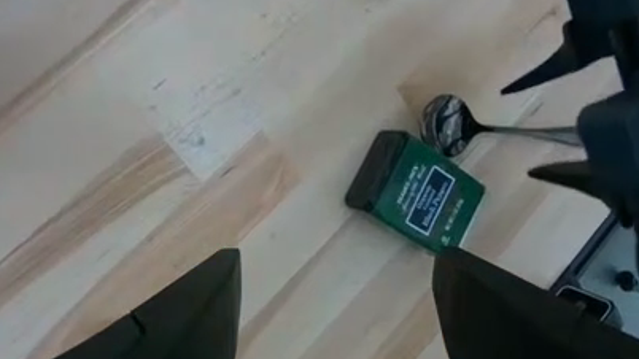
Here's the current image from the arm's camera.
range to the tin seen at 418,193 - 33.9 centimeters.
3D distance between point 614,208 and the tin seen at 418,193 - 12.2 centimeters.
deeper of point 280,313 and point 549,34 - Point 549,34.
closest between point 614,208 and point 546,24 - Point 614,208.
